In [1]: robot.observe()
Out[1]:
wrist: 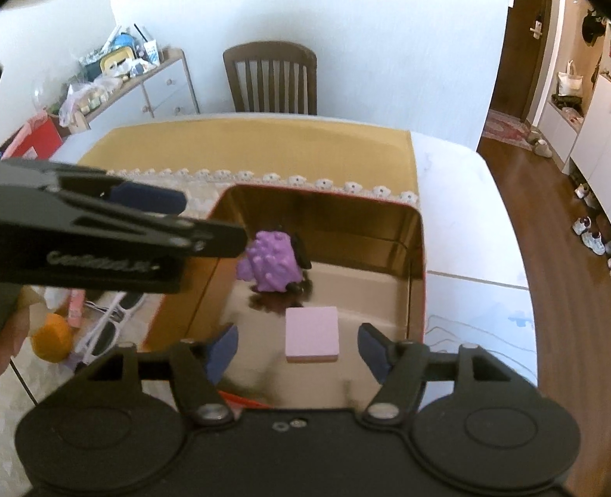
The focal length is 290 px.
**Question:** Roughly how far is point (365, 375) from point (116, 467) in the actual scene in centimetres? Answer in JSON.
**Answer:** {"estimate_cm": 20.5}

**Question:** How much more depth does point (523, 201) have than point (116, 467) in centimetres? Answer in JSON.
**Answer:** {"estimate_cm": 137.6}

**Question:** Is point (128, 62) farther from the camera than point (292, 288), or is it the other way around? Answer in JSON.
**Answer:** {"estimate": "point (128, 62)"}

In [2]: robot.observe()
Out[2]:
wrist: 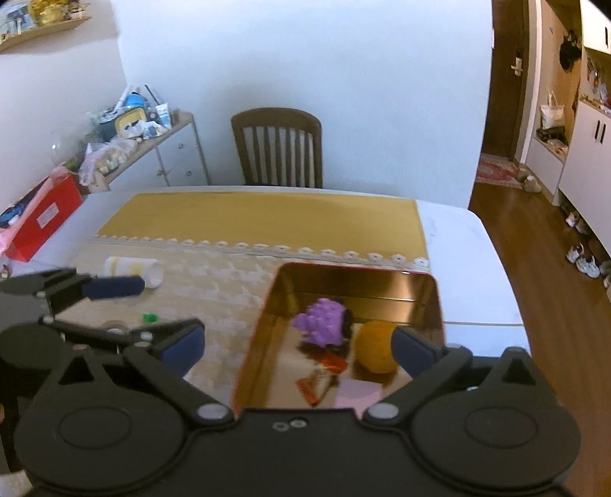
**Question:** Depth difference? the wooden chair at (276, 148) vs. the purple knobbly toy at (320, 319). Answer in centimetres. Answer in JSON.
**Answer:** {"estimate_cm": 91.1}

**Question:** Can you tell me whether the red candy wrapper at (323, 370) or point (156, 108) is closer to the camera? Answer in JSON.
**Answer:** {"estimate": "red candy wrapper at (323, 370)"}

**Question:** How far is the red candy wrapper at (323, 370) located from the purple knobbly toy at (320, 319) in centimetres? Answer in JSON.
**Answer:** {"estimate_cm": 5.1}

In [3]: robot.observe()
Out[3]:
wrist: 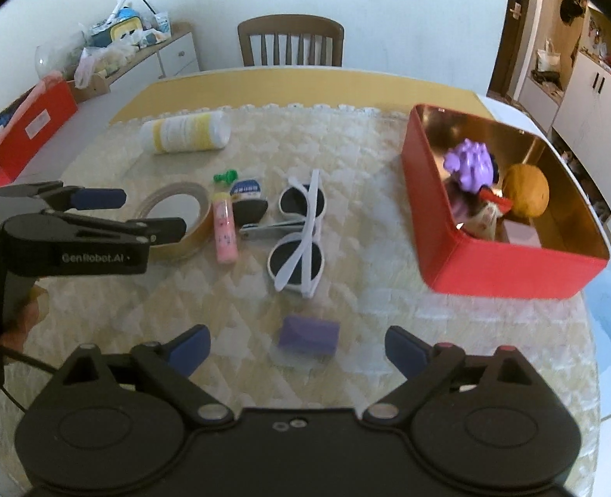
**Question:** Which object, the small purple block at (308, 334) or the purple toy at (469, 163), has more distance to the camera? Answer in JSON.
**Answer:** {"estimate": "purple toy"}

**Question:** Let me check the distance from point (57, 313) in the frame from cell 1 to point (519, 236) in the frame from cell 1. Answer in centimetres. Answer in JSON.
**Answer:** {"estimate_cm": 175.8}

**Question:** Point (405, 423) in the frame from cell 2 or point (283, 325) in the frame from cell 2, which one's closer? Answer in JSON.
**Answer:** {"estimate": "point (405, 423) in the frame from cell 2"}

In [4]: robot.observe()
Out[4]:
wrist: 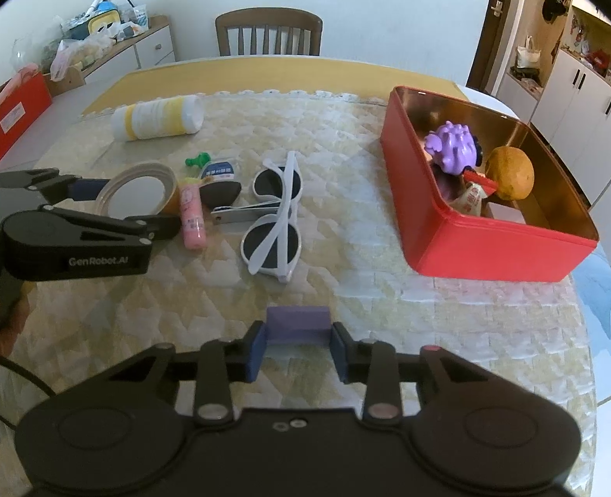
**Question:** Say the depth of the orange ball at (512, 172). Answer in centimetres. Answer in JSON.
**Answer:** {"estimate_cm": 20.7}

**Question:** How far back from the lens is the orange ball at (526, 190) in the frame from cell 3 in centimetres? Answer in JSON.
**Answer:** {"estimate_cm": 20.6}

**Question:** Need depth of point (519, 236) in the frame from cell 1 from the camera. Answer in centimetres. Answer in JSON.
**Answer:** {"estimate_cm": 124.3}

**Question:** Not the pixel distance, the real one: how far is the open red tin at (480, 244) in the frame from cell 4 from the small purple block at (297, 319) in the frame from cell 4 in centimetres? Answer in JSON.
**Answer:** {"estimate_cm": 12.4}

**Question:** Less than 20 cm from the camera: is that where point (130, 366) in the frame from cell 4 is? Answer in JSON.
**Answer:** {"estimate": true}

